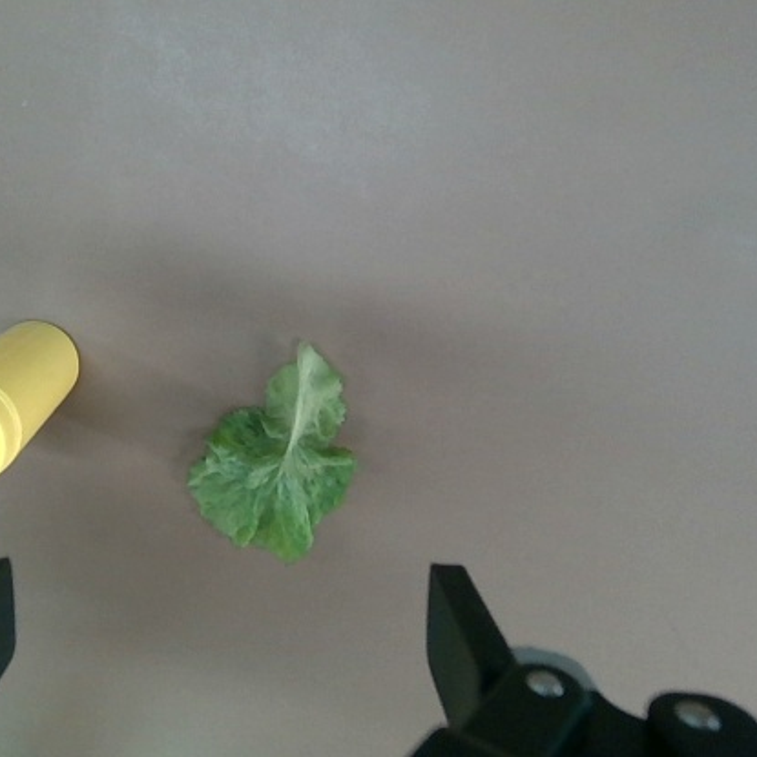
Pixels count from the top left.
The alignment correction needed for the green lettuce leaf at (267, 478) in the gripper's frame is 0.9 centimetres right and 9.9 centimetres down.
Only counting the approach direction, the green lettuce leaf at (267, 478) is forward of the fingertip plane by 35.6 centimetres.
